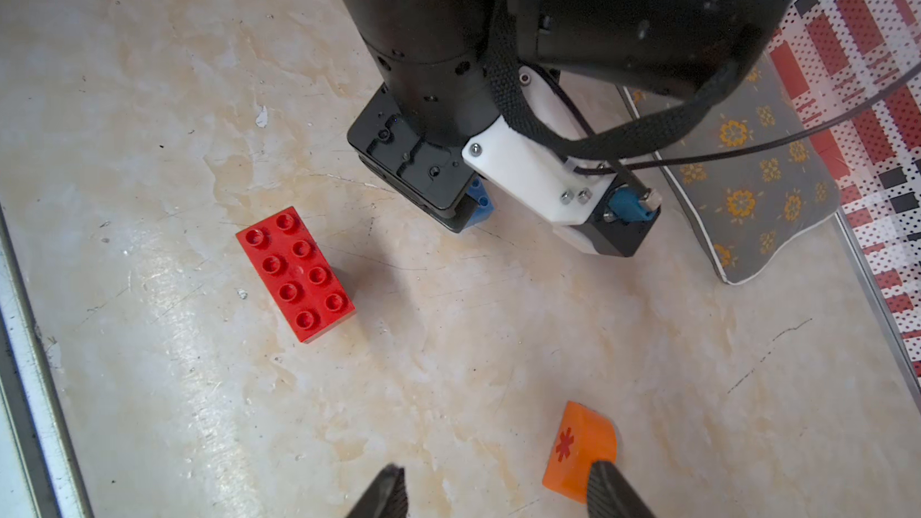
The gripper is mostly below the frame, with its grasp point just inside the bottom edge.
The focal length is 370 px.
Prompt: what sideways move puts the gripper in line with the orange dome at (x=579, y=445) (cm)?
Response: 6.1 cm right or so.

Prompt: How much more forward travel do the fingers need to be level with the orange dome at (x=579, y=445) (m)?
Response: 0.133 m more.

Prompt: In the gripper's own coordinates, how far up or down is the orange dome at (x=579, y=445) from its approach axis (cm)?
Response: The gripper should go 13.3 cm down.

